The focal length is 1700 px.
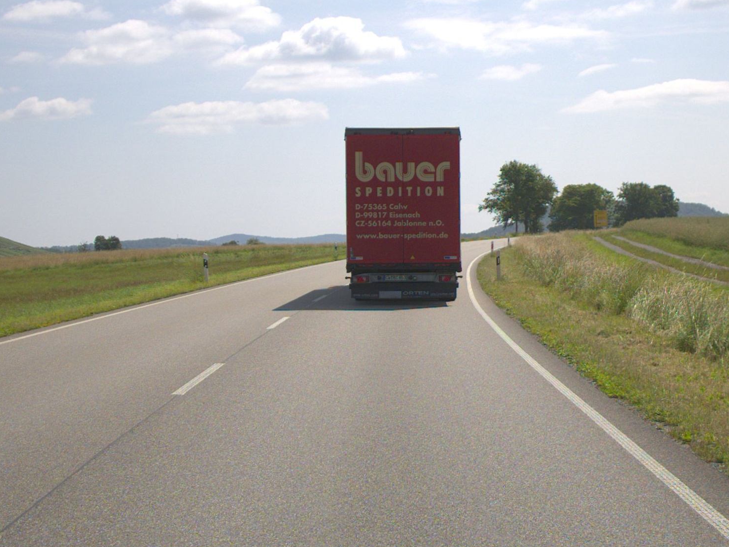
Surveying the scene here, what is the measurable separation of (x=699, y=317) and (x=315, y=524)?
19057mm

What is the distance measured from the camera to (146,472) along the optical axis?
36.0 ft

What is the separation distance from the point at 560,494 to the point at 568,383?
7.69 metres

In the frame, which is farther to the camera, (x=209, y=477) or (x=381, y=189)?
(x=381, y=189)

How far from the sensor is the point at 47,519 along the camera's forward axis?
9054 mm

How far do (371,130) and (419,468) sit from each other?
2598cm

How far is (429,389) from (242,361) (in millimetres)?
4111

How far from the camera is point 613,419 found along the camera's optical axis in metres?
14.4

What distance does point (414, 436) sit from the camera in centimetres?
1303

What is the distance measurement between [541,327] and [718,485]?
59.4 feet

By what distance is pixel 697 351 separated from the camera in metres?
23.0

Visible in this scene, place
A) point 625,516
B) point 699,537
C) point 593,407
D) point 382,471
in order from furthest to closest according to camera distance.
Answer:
point 593,407
point 382,471
point 625,516
point 699,537

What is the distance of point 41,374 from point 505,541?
11.0 metres

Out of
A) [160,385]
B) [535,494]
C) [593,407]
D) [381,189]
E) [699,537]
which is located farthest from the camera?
[381,189]

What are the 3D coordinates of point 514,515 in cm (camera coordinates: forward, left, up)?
(940, -83, -133)

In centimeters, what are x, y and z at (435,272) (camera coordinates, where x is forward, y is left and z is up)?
(3703, -155, 3)

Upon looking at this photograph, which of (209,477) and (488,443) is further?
(488,443)

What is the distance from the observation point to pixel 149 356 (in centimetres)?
2152

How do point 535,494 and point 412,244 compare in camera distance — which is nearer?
point 535,494

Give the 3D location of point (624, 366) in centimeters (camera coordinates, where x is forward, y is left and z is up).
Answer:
(1956, -300, -107)

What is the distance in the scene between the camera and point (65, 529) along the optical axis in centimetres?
885

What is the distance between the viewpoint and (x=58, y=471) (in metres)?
10.9

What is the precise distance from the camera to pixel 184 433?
13109 mm
